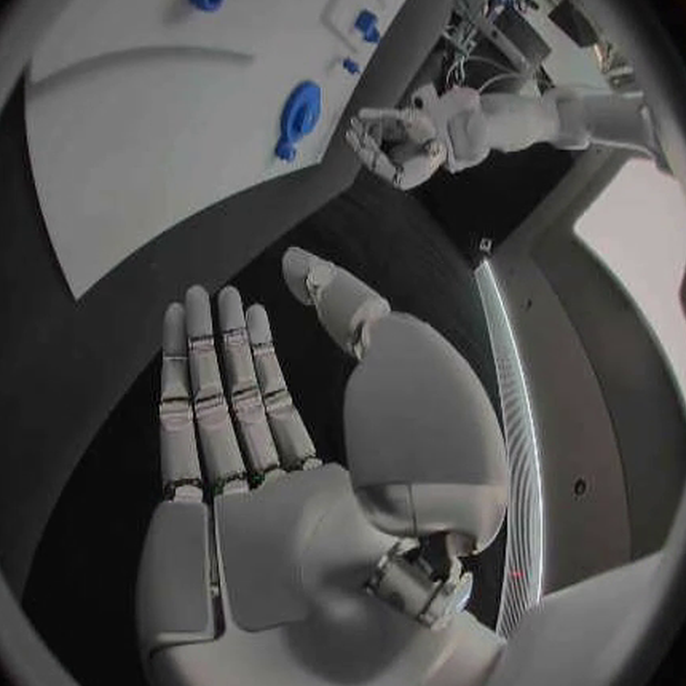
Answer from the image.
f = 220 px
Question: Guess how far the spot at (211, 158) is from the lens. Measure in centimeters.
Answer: Approximately 12.9 centimeters.

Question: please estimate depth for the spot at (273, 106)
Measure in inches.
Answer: The depth is 5.9 inches.

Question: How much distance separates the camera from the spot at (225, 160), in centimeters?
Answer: About 14.5 centimeters.

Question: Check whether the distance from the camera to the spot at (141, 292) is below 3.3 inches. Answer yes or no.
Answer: no

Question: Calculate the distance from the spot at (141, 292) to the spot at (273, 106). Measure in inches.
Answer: Best guess: 7.6 inches.

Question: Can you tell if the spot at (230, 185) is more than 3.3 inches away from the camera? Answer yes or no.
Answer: yes

